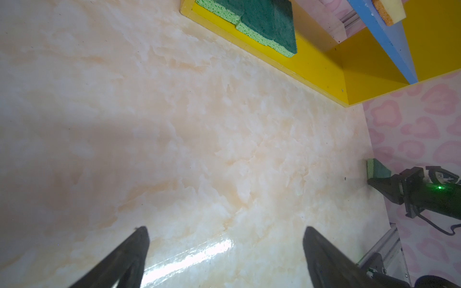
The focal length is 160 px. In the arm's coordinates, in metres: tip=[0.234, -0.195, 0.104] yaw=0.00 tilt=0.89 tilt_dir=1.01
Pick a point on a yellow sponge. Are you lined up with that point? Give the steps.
Yellow sponge: at (391, 13)
Going straight down, the gripper lands at: (173, 215)
Error right in the image ~ 0.254 m
Error up in the image ~ 0.259 m
Image right, in the arm's axes = (cos(yaw), sin(yaw)) = (cos(0.00), sin(0.00)) = (1.000, 0.000)
Image up, in the arm's axes = (-sin(yaw), cos(yaw)) = (0.000, 1.000)
Move = error right * image right + error up * image up = 0.254 * (1.000, 0.000) + 0.259 * (0.000, 1.000) = (0.254, 0.259) m
Goal = tip + move = (0.234, -0.195) + (0.254, 0.259) = (0.488, 0.064) m
Length of the move = sqrt(0.254**2 + 0.259**2) = 0.363 m
Lined up (within 0.02 m)? 0.363 >= 0.02, so no
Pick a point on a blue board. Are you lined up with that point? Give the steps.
Blue board: at (389, 35)
Going straight down, the gripper lands at: (173, 215)
Error right in the image ~ 0.287 m
Error up in the image ~ 0.250 m
Image right, in the arm's axes = (cos(yaw), sin(yaw)) = (cos(0.00), sin(0.00)) = (1.000, 0.000)
Image up, in the arm's axes = (-sin(yaw), cos(yaw)) = (0.000, 1.000)
Move = error right * image right + error up * image up = 0.287 * (1.000, 0.000) + 0.250 * (0.000, 1.000) = (0.287, 0.250) m
Goal = tip + move = (0.234, -0.195) + (0.287, 0.250) = (0.521, 0.055) m
Length of the move = sqrt(0.287**2 + 0.250**2) = 0.381 m
Lined up (within 0.02 m)? 0.381 >= 0.02, so no
